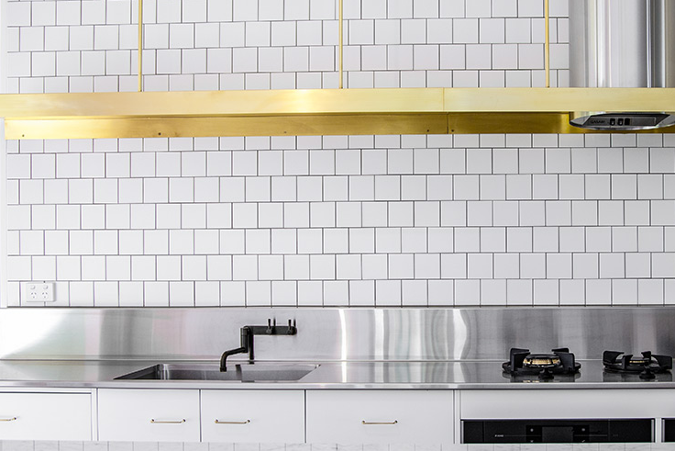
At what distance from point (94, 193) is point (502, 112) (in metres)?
1.80

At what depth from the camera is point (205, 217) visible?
3357 millimetres

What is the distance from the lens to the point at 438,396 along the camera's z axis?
2589 millimetres

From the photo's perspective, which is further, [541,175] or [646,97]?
[541,175]

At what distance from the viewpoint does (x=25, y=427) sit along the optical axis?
2721 millimetres

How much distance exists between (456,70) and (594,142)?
655 mm

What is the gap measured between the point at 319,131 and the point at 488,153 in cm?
74

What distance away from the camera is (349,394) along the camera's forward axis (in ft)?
8.60

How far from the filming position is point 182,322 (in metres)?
3.27

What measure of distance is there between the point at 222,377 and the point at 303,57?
137 cm

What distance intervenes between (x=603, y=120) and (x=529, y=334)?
2.98 feet

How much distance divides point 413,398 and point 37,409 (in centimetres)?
129

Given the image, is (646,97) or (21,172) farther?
(21,172)

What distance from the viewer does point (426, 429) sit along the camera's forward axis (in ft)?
8.49

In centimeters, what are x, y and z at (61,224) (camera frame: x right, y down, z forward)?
(-119, 0, 341)

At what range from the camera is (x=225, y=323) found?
3255mm

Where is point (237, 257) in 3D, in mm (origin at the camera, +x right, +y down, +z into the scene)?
(-426, 136, 3344)

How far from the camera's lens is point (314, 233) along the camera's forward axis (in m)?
3.32

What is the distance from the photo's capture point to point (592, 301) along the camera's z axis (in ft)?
10.6

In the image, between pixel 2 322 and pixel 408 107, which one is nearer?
pixel 408 107

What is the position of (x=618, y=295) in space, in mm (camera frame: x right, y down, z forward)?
(1170, 290, 3224)
